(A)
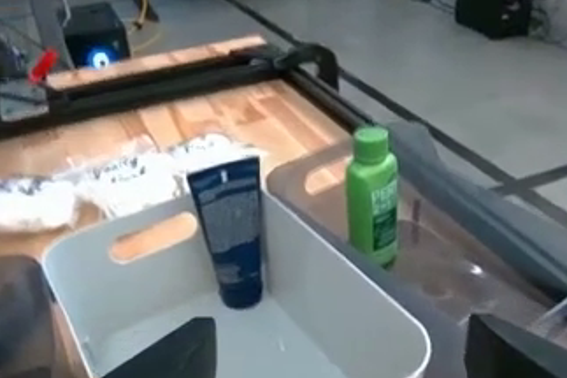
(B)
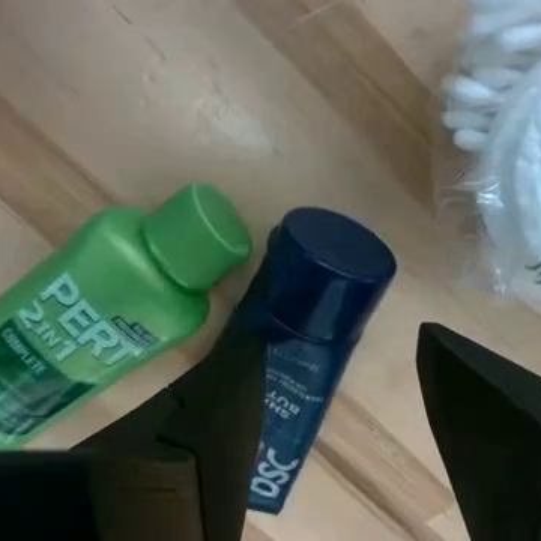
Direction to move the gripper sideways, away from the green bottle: right.
